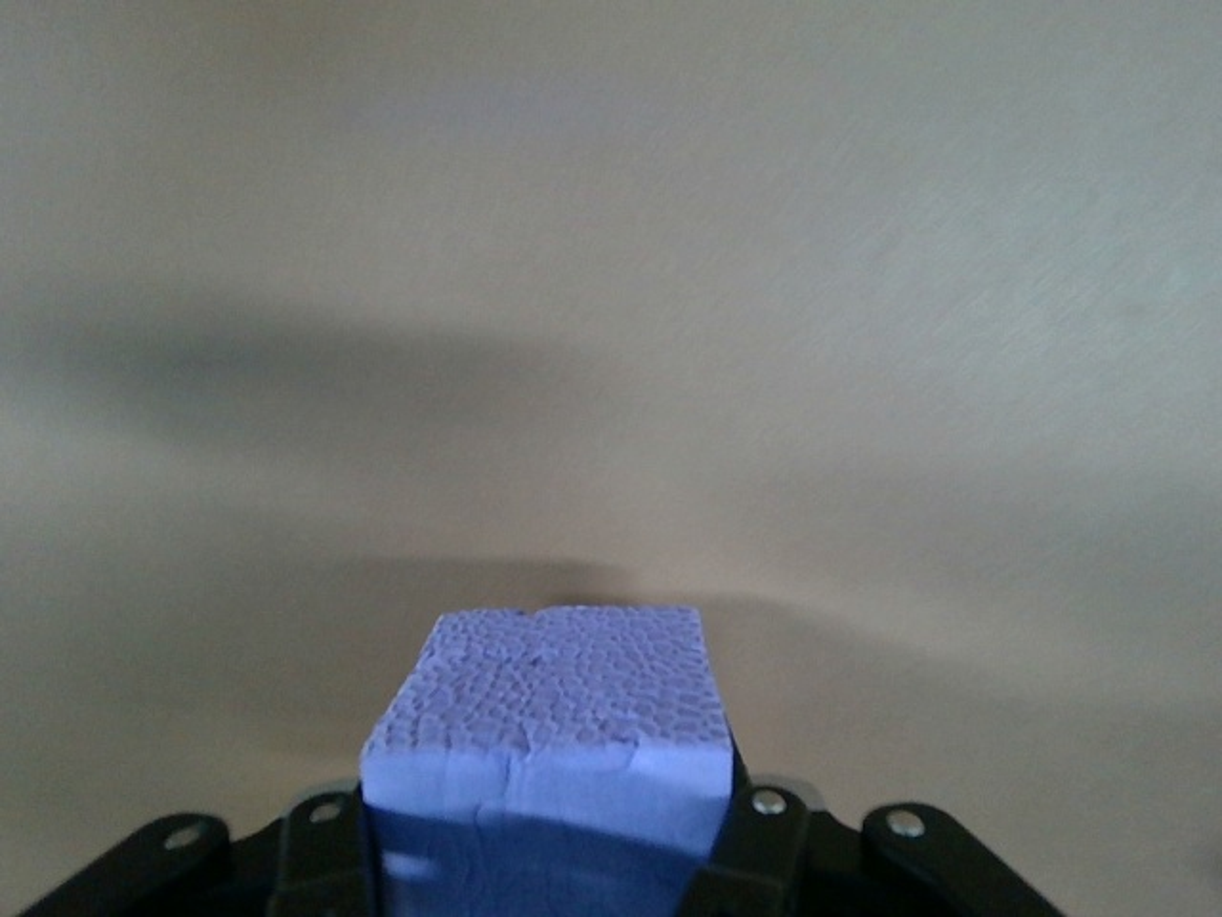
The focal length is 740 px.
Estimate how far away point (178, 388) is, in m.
0.206
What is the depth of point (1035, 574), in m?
0.201
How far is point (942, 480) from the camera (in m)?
0.197
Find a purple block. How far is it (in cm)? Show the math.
Position in the image: (548, 759)
Edges: (361, 762), (732, 762)
Apparent size = 732 - 361 = 371 px
Real size: about 5.8 cm
Distance from the camera = focal length * real size / apparent size = 740 * 5.8 / 371 = 11.6 cm
